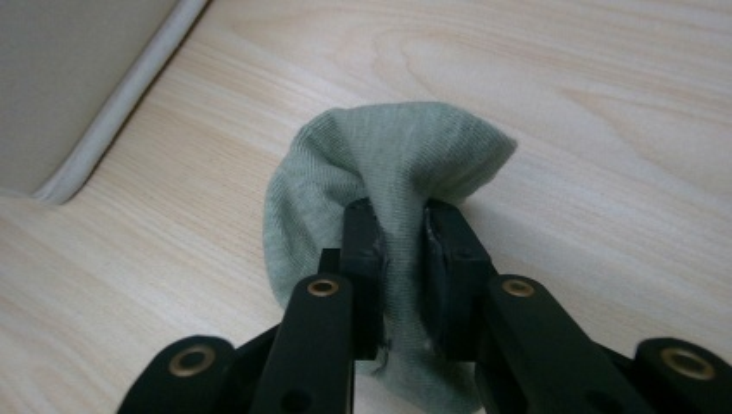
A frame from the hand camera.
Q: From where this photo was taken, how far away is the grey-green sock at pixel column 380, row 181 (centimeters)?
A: 9
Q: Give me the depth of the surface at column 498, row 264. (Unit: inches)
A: 5
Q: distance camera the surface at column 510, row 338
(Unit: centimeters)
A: 6
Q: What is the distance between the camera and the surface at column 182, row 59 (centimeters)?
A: 19
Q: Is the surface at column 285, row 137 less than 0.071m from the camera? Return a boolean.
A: false
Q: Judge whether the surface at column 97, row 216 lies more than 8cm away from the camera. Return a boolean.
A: true
